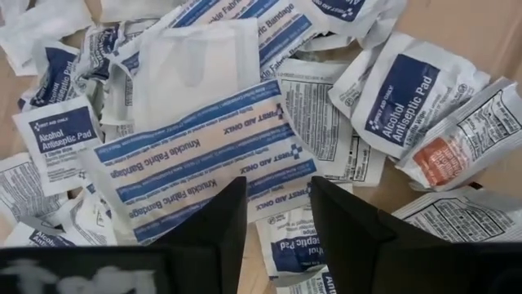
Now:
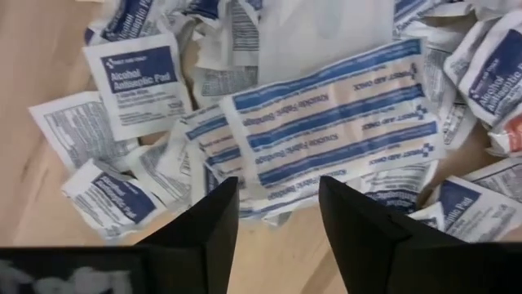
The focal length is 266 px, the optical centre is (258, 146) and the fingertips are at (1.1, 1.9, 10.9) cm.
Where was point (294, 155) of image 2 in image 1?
[173, 206]
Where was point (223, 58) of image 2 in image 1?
[115, 113]
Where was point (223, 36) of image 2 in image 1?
[114, 94]
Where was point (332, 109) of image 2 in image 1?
[206, 155]
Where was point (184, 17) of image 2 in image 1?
[90, 81]
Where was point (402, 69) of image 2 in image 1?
[268, 109]
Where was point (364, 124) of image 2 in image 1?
[242, 167]
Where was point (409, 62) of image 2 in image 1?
[273, 103]
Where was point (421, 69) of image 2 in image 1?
[285, 108]
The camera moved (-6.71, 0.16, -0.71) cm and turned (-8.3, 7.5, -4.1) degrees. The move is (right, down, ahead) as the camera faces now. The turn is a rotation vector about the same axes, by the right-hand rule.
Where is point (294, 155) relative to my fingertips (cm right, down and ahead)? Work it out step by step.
Same point in image 1: (173, 206)
Lens distortion: small
Corrected for the turn = (173, 206) rotated by (8.3, -7.5, 4.1) degrees = (132, 161)
Parallax in x = 132 − 294 = -162 px
Pixels from centre = 132 − 258 = -126 px
Depth = (focal length × move right − pixels from centre × move ahead) / parallax = (266 × (-6.71) − (-126) × (-0.71)) / (-162) = (-1784.86 − 89.46) / (-162) = -1874.32 / (-162) = 11.6 cm
Right of the camera = (x − centre x) × depth / focal length = (294 − 258) × 11.6 / 266 = 1.6 cm
Down from the camera = (y − centre y) × depth / focal length = (155 − 146) × 11.6 / 266 = 0.4 cm
Offset = (right, down, depth) − fingertips = (1.6, 0.4, 11.6) − (1.1, 1.9, 10.9) = (0.5, -1.5, 0.7) cm
Between the fingers? maybe
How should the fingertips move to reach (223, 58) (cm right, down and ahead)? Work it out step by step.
Same point in image 1: (115, 113)
Lens distortion: small
Corrected for the turn = (115, 113) rotated by (8.3, -7.5, 4.1) degrees = (65, 55)
Parallax in x = 65 − 223 = -158 px
Pixels from centre = 65 − 258 = -193 px
Depth = (focal length × move right − pixels from centre × move ahead) / parallax = (266 × (-6.71) − (-193) × (-0.71)) / (-158) = (-1784.86 − 137.03) / (-158) = -1921.89 / (-158) = 12.2 cm
Right of the camera = (x − centre x) × depth / focal length = (223 − 258) × 12.2 / 266 = -1.6 cm
Down from the camera = (y − centre y) × depth / focal length = (58 − 146) × 12.2 / 266 = -4.0 cm
Offset = (right, down, depth) − fingertips = (-1.6, -4.0, 12.2) − (1.1, 1.9, 10.9) = (-2.7, -5.9, 1.3) cm
Between the fingers? no
